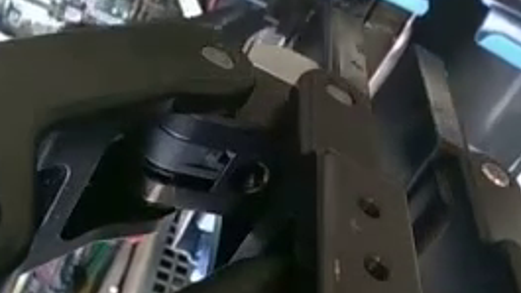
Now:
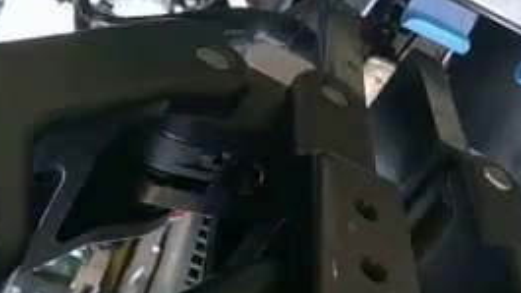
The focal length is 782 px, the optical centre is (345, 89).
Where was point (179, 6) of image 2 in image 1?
hidden
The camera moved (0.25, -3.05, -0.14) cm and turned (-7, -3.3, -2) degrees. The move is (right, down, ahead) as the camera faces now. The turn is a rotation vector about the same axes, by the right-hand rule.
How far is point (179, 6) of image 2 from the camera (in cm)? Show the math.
Match in image 1: hidden, so can't triangulate
Depth ≈ 33.8 cm
